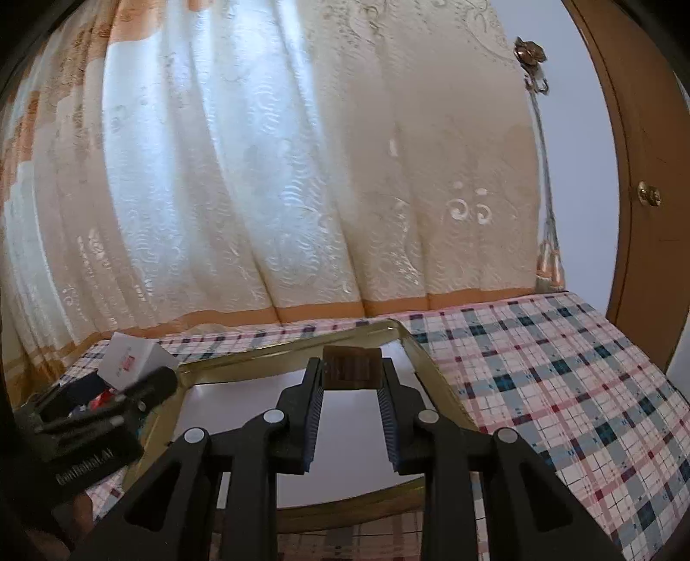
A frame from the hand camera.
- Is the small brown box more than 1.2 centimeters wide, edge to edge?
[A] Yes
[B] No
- [A] Yes
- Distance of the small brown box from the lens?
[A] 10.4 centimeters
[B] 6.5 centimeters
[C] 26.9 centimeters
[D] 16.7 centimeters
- [A] 10.4 centimeters
